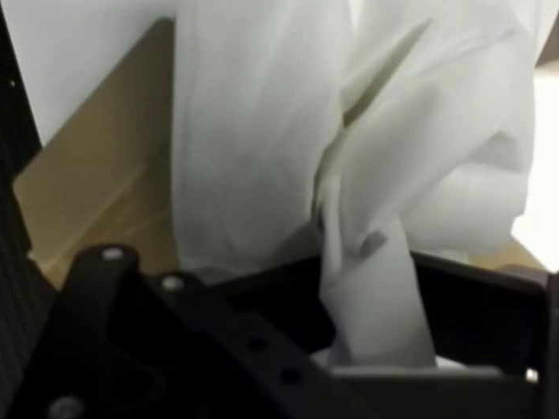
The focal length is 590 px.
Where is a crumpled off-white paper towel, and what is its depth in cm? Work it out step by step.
Pixel: (417, 124)
Edge pixels: (172, 118), (533, 127)
Apparent size = √((533 − 172)² + (127 − 118)²) = 361 px
Actual size ≈ 8.2 cm
Depth = focal length × actual size ÷ apparent size = 590 × 8.2 ÷ 361 = 13.4 cm
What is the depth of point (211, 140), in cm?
13.1
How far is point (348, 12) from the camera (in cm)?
12.3
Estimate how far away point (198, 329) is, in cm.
9.6
